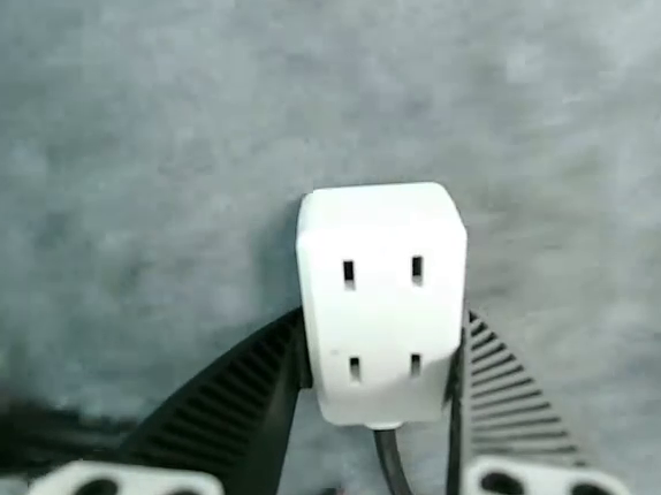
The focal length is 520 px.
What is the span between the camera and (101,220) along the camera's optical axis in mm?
109

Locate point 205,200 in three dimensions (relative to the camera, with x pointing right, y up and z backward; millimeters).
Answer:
(-25, 10, -107)

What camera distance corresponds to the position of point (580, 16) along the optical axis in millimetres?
90

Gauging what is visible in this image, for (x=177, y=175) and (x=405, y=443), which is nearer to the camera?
(x=177, y=175)

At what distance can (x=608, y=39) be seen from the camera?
91 mm

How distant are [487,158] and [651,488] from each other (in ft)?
0.361

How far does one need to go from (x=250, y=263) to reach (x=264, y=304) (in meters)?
0.011

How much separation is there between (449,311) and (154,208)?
0.205ft

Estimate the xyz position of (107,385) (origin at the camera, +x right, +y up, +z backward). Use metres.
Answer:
(-0.055, -0.034, -0.130)

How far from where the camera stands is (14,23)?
92mm

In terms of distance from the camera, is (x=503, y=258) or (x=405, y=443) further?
(x=405, y=443)

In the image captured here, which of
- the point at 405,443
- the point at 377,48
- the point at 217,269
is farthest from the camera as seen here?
the point at 405,443

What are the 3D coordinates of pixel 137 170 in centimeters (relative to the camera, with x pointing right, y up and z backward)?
(-3.8, 1.5, -10.4)

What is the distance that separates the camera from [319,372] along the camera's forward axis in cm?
10.7

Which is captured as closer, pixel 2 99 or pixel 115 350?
pixel 2 99

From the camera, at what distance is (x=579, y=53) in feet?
0.303

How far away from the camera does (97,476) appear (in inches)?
2.92

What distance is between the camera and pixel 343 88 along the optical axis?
0.096 m

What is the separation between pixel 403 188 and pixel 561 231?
3.5 centimetres

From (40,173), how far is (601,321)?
0.124 meters

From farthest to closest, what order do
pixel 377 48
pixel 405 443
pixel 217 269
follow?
pixel 405 443, pixel 217 269, pixel 377 48

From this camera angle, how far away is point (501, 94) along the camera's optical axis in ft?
0.315

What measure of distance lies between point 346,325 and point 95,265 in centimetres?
5.7
